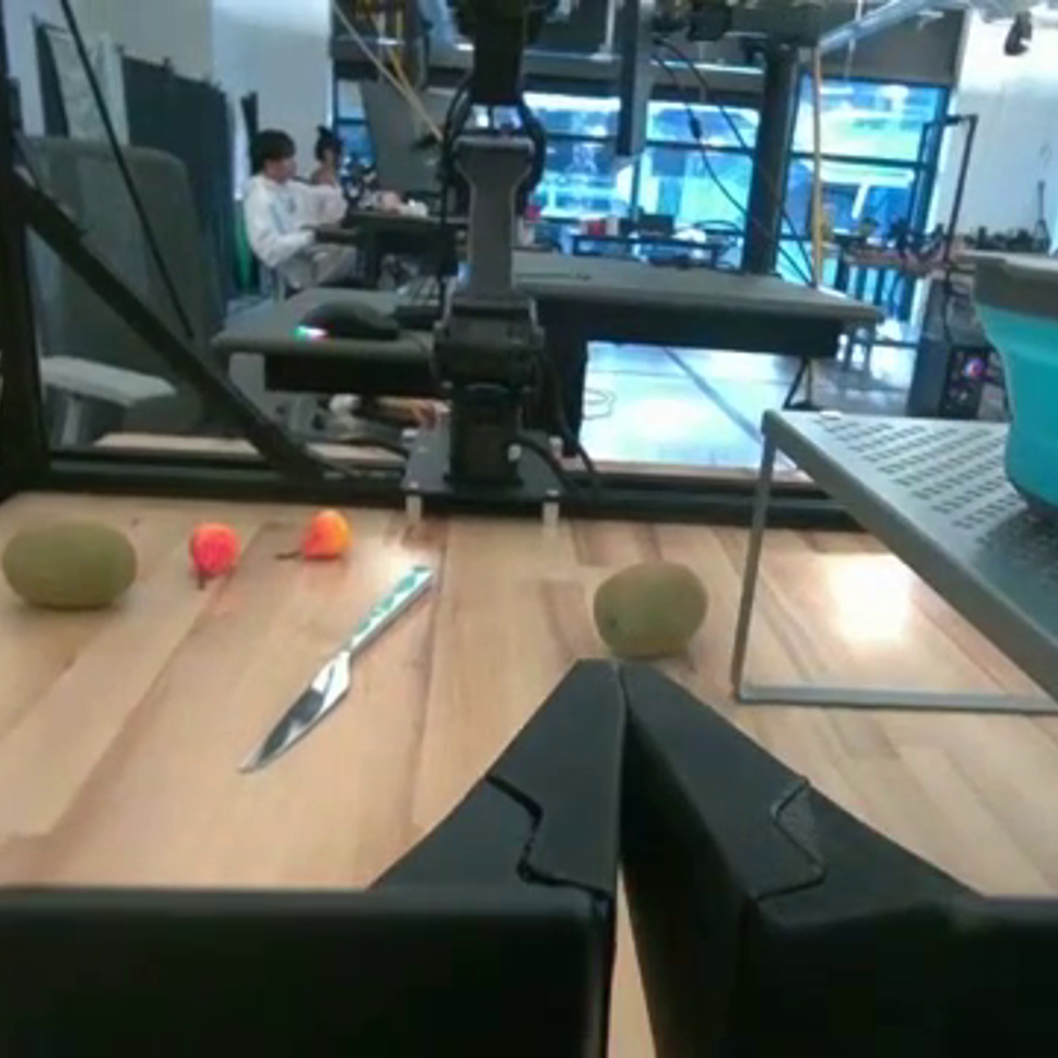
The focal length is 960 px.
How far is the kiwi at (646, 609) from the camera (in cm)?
55.4
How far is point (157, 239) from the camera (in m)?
1.811
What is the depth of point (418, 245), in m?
3.439
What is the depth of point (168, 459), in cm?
78.5
